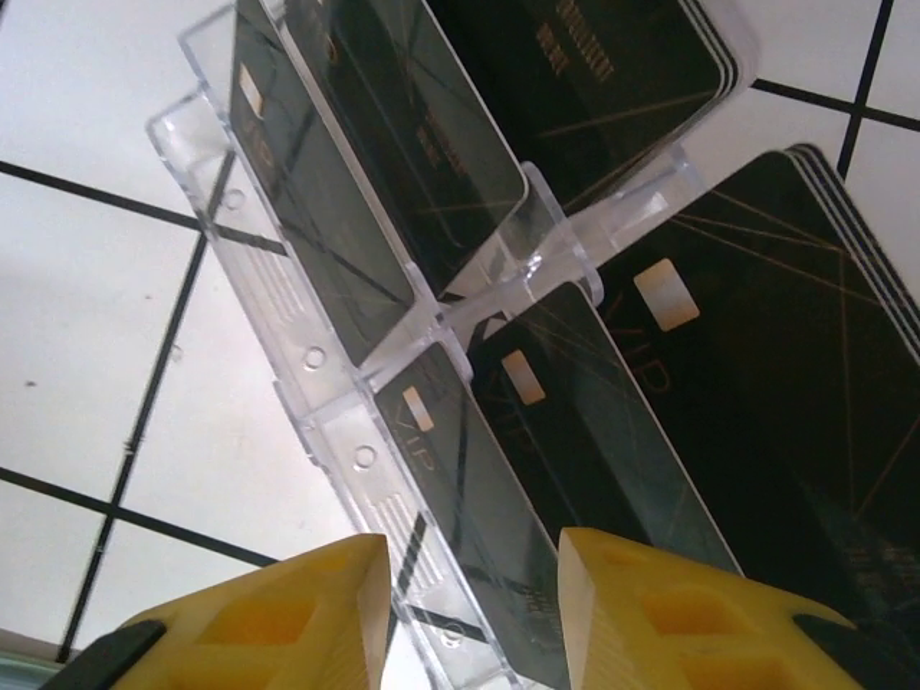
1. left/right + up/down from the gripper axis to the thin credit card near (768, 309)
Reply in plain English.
To center the thin credit card near (768, 309) on the tool axis, the gripper moves 4.4 centimetres right and 4.0 centimetres up.
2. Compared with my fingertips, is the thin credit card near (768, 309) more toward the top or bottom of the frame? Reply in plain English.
The thin credit card near (768, 309) is closer to the top edge than the fingertips.
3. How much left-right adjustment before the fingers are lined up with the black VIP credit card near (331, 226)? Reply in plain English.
The horizontal offset in the image from the tool tip to the black VIP credit card near (331, 226) is 3.3 centimetres left.
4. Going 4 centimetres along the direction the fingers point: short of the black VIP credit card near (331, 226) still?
Yes
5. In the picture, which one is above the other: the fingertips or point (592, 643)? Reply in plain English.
In the picture, the fingertips are above point (592, 643).
